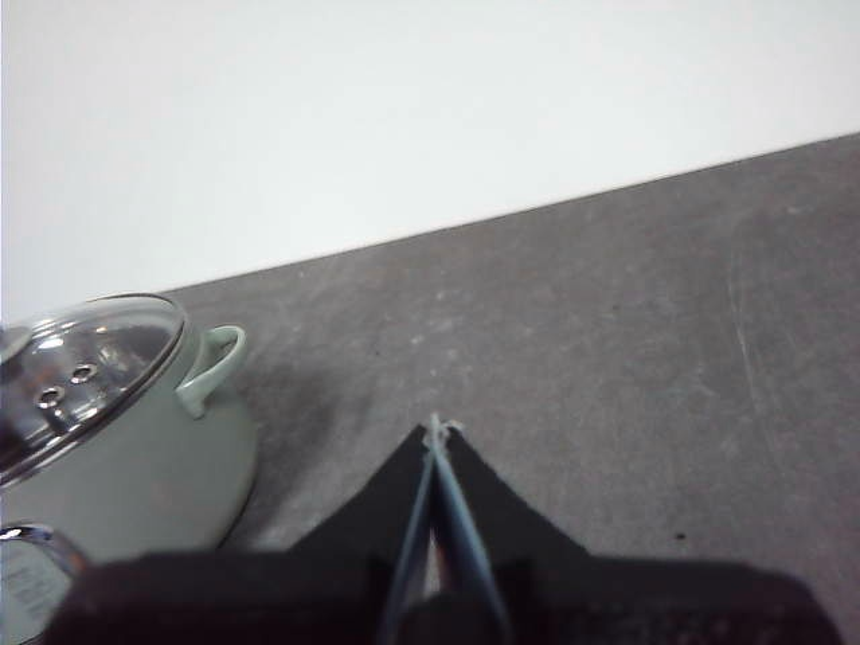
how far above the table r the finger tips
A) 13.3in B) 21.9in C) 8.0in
C) 8.0in
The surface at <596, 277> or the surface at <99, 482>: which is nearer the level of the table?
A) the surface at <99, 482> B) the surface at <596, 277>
B) the surface at <596, 277>
